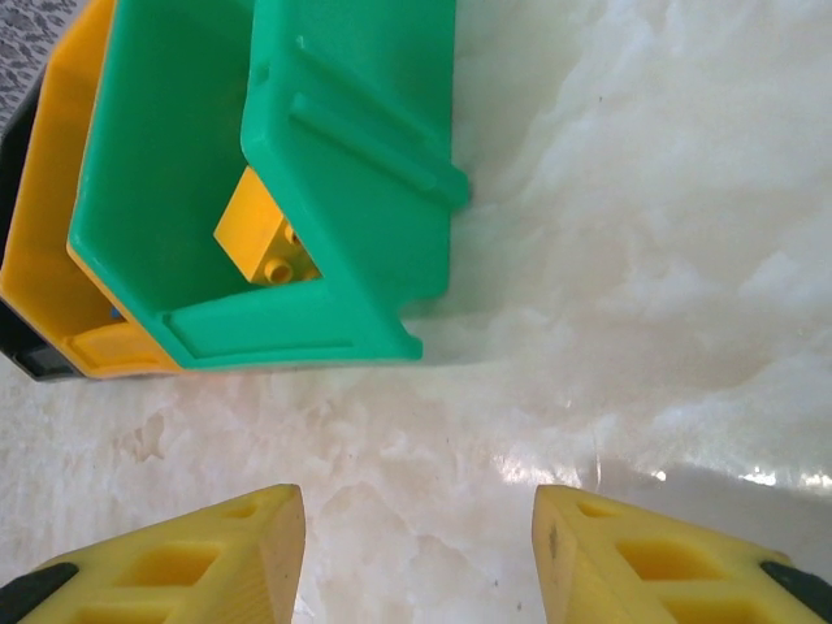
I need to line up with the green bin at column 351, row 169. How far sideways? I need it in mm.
Left by 16 mm.
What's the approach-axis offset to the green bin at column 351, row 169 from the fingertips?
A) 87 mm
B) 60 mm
B)
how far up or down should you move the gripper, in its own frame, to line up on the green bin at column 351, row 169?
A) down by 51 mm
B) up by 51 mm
B)
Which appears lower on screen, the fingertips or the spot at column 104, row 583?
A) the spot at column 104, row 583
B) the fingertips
A)
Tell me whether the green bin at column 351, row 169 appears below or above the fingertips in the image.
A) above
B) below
A)
